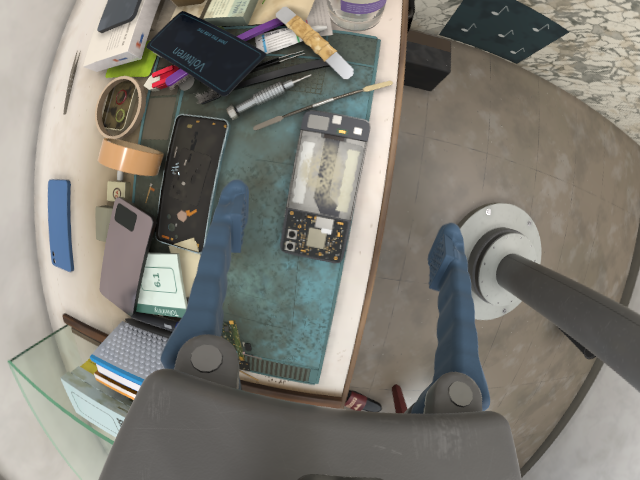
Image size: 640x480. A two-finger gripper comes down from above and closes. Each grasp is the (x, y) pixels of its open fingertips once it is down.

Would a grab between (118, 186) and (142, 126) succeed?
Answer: Yes

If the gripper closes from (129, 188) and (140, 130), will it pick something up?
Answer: Yes

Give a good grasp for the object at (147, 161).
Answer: [[125, 178], [136, 137]]

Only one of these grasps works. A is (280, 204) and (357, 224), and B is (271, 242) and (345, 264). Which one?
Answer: A

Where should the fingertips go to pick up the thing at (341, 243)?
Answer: [[283, 180], [363, 196]]

